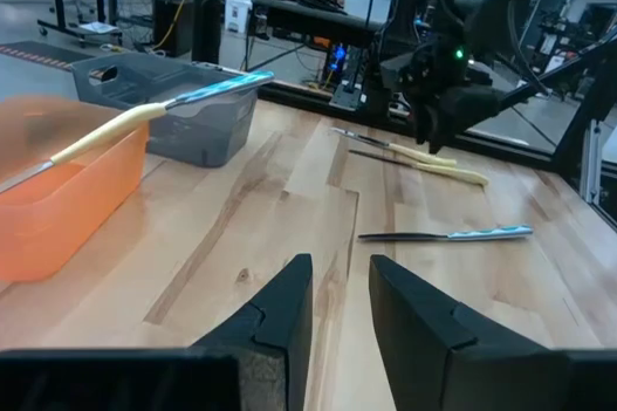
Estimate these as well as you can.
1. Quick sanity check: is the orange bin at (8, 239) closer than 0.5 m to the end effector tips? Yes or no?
Yes
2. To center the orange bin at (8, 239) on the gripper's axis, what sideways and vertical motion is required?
Shift 19.6 cm left and 4.4 cm down.
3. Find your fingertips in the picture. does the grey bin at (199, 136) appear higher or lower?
In the picture, the grey bin at (199, 136) appears higher than the fingertips.
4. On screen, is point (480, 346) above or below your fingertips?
In the shot, point (480, 346) is below the fingertips.
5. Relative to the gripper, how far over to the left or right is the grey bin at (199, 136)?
My estimate is 13.5 cm left.
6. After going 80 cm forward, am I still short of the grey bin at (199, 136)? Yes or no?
No
